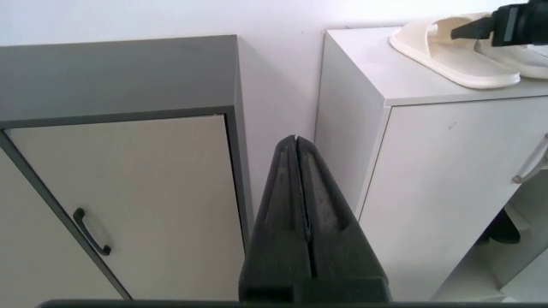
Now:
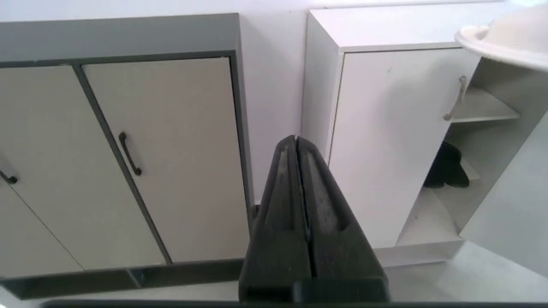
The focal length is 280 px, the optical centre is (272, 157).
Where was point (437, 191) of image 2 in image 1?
hidden
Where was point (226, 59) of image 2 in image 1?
[220, 117]
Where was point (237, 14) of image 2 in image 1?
[235, 37]
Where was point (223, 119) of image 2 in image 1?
[218, 188]
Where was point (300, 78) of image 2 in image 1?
[312, 110]
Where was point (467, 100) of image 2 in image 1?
hidden
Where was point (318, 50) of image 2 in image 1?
[341, 86]
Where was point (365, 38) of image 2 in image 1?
[417, 82]
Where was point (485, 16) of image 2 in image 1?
out of view
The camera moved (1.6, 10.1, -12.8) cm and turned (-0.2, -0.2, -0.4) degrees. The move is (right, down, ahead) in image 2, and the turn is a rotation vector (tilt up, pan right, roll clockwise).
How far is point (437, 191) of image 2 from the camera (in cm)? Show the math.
Same point in image 1: hidden, so can't triangulate
Depth ≈ 89.7 cm
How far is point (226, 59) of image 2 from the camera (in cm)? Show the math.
Same point in image 1: (220, 117)
Lens distortion: small
Corrected for the turn = (220, 117) rotated by (0.2, 0.2, 0.4) degrees = (221, 116)
Parallax in y = 116 - 59 = 57 px
Pixels from centre = 116 - 157 = -41 px
Depth = (focal length · move down - pixels from centre · move ahead) / parallax = (280 · 10.1 - (-41) · (-12.8)) / 57 = (2828 - 524.8) / 57 = 2303.2 / 57 = 40.4 cm
